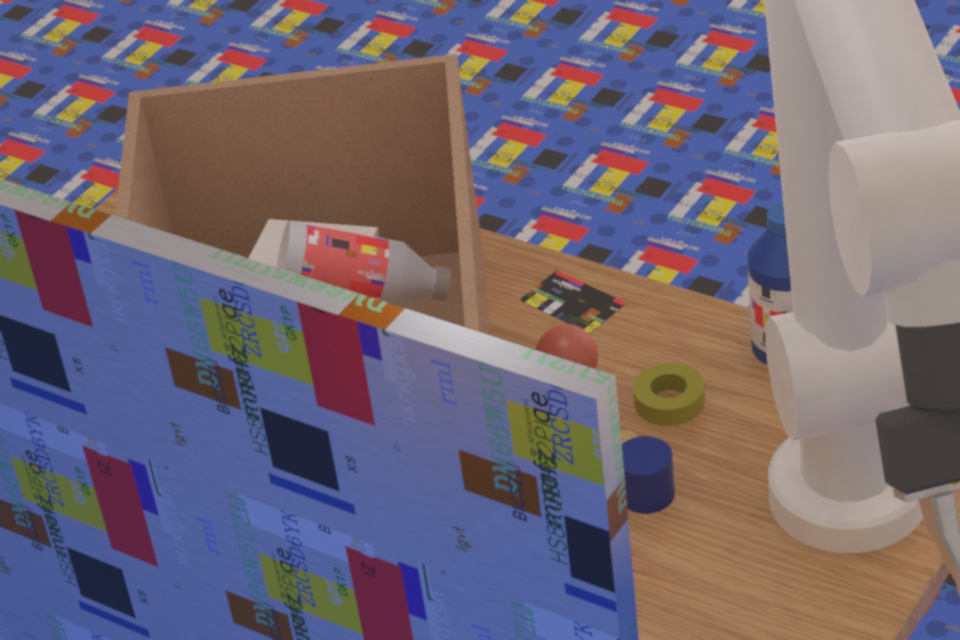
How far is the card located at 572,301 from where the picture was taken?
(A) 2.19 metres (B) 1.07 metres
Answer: A
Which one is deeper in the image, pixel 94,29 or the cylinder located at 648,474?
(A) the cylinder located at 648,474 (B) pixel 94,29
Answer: B
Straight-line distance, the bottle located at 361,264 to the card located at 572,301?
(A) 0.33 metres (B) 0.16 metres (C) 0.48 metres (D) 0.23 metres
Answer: D
